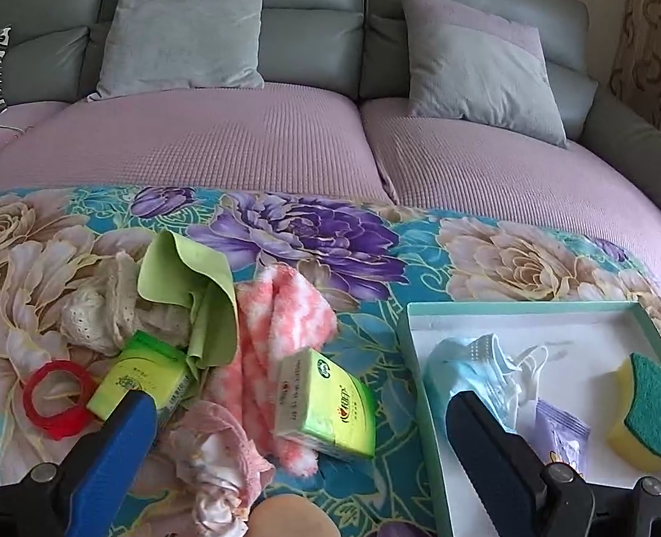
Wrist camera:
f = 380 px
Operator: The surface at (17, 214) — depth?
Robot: ~0.333 metres.
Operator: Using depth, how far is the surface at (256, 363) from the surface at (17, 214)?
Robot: ~0.373 metres.
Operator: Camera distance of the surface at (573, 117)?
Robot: ~0.905 metres.
